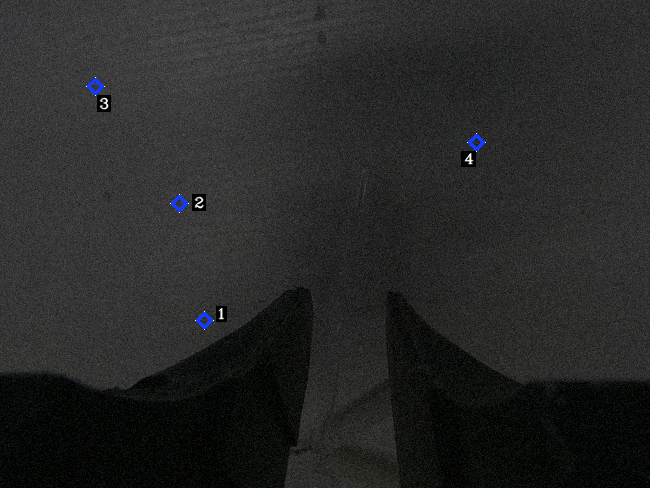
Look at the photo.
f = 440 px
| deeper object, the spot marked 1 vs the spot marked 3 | The spot marked 1 |
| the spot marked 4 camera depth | 16 centimeters |
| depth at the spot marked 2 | 17 centimeters |
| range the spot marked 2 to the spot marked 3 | 5 centimeters |
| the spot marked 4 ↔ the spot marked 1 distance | 13 centimeters |
